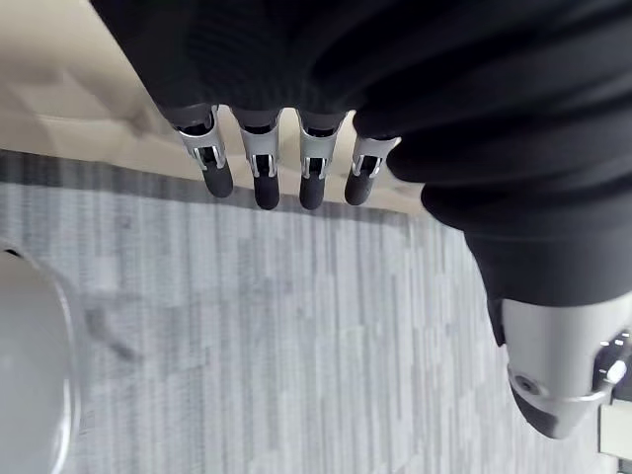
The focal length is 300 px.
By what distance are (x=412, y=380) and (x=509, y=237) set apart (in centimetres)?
118.3

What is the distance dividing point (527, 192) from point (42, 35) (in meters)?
0.311

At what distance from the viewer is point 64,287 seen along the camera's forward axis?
0.462 m

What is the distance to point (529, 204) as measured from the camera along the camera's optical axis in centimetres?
6.7

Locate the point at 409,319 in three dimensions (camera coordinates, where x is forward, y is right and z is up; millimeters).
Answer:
(1127, 322, -276)

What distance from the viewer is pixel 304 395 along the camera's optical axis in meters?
0.826

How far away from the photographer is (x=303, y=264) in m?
0.854

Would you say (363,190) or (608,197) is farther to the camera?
(363,190)

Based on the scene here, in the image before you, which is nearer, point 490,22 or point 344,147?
point 490,22

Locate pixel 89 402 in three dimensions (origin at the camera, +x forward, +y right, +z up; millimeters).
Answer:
(471, -371, -247)

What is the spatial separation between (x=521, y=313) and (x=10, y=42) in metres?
0.349

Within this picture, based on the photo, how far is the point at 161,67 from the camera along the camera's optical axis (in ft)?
0.219

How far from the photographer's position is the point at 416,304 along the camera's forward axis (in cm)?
116.5

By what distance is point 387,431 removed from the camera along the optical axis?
1.011m

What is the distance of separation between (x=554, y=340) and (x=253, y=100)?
13.5cm

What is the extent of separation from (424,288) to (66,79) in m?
1.194

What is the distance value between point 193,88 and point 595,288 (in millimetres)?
121

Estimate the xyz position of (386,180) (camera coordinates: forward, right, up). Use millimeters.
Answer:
(713, 149, 158)

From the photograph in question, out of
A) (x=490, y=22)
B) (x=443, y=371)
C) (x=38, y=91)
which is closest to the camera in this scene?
(x=490, y=22)

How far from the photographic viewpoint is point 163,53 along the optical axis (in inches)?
2.46

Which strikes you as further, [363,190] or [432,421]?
[432,421]

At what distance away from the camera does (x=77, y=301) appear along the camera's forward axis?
1.549 feet

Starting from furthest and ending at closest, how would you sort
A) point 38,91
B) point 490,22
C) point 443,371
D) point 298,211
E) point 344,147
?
point 443,371 > point 298,211 > point 344,147 > point 38,91 > point 490,22
